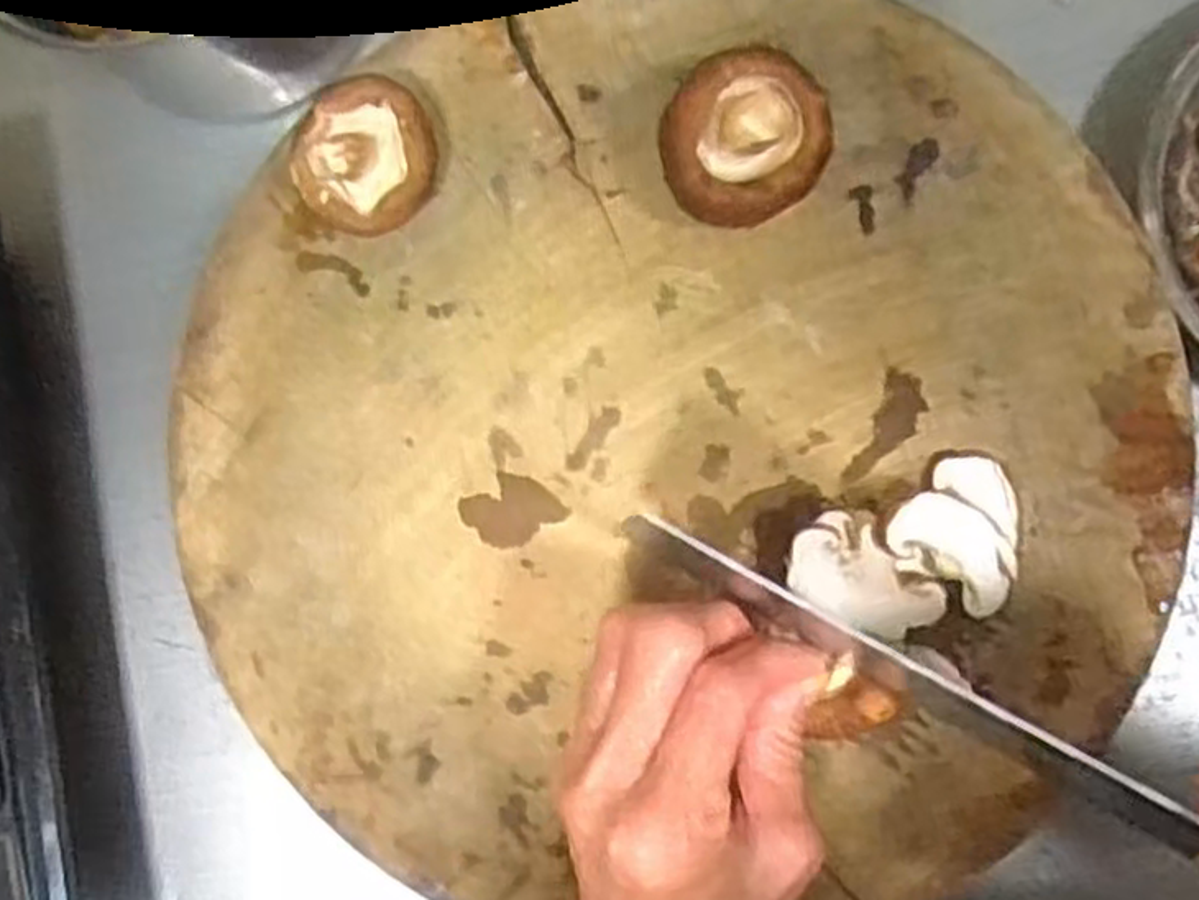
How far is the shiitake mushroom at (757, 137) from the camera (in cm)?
36.7
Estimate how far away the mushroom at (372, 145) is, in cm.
39.6
